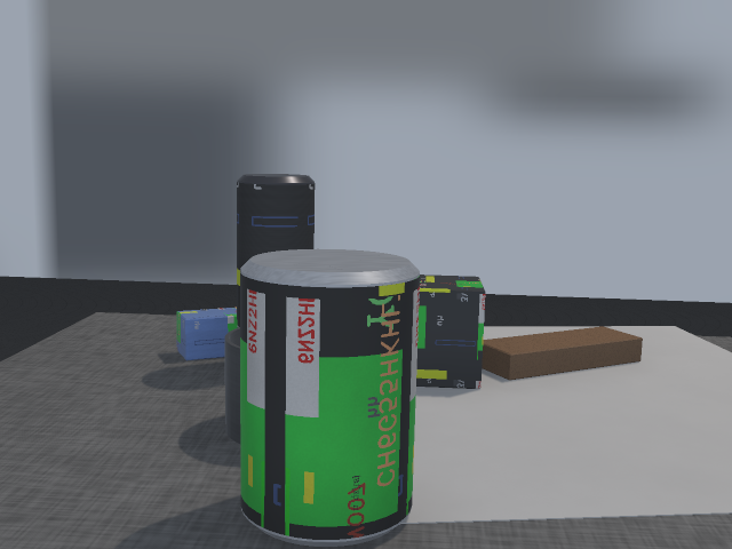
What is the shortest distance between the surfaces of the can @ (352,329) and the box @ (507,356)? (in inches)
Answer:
7.7 inches
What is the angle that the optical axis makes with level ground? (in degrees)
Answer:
9°
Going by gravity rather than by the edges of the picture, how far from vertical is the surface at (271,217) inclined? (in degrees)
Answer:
0°
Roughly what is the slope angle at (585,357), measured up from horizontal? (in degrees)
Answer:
90°
